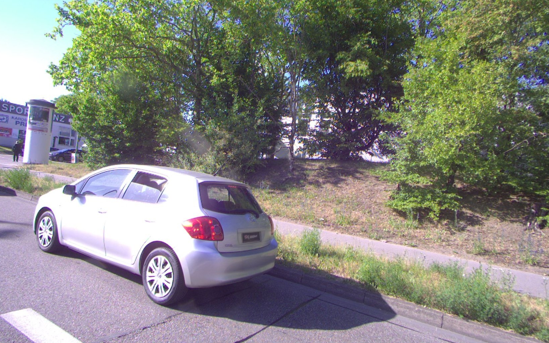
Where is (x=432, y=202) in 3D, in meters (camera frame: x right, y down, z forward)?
(4.54, 0.87, 9.53)

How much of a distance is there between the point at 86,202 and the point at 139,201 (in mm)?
817

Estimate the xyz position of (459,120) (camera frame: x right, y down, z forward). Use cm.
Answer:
(471, -125, 849)

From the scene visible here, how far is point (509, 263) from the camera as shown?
7.40 m

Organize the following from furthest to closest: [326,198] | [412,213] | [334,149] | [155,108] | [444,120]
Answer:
1. [155,108]
2. [334,149]
3. [326,198]
4. [412,213]
5. [444,120]

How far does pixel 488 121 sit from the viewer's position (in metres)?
9.05

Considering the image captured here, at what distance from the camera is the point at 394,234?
897 centimetres

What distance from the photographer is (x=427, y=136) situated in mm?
9633

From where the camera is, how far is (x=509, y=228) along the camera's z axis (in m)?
8.98

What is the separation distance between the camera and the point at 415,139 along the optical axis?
34.5 feet

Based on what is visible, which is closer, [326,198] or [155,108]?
[326,198]

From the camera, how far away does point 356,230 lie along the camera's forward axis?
9.27 m

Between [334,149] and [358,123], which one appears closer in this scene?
[358,123]

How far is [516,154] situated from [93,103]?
1852cm

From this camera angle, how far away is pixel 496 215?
9.46 metres

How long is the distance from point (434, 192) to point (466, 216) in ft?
3.60

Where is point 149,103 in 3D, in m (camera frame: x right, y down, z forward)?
(-6.25, -3.25, 16.41)

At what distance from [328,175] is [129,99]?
1067cm

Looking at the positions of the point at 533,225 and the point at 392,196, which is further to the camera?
the point at 392,196

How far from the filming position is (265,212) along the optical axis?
435 centimetres

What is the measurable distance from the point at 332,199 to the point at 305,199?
972 mm

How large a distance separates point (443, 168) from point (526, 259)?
9.50 feet

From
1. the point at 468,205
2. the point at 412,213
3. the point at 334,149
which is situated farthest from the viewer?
the point at 334,149
